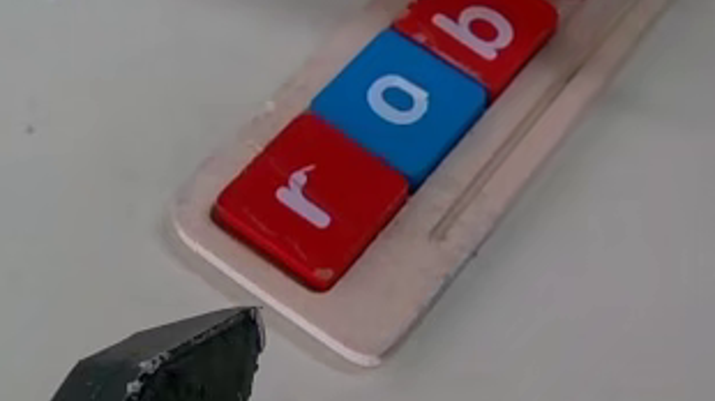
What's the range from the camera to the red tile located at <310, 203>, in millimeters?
~194 mm
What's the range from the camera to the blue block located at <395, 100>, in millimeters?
~209 mm
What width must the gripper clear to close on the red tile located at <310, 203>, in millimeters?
~31 mm
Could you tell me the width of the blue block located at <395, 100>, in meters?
~0.031 m
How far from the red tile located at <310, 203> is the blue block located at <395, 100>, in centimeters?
~3.4 cm
